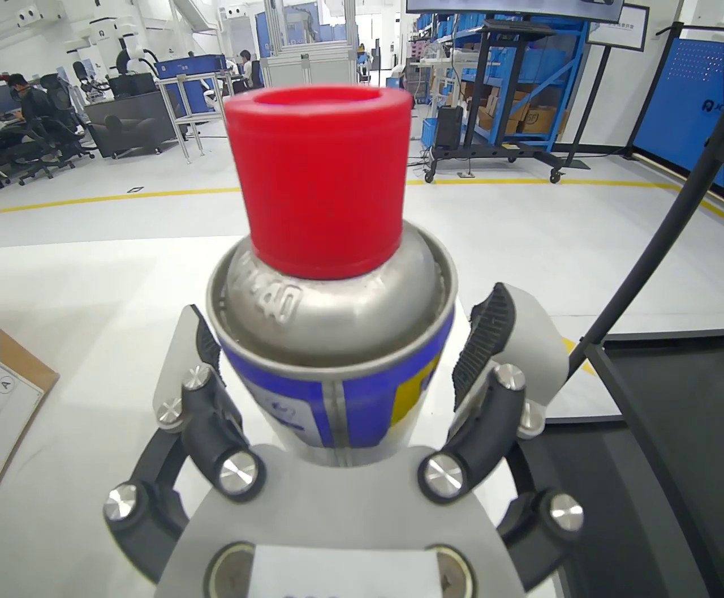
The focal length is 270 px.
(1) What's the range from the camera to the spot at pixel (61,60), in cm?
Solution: The camera is 316.7 cm from the spot at pixel (61,60).
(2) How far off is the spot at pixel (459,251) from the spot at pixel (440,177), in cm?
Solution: 104.8 cm
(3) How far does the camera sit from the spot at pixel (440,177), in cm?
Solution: I'd say 212.4 cm.
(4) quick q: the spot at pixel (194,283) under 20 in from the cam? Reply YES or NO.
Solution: YES
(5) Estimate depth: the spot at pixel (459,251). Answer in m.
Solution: The camera is 1.368 m from the spot at pixel (459,251).
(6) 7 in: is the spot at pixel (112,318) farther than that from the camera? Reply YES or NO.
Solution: YES
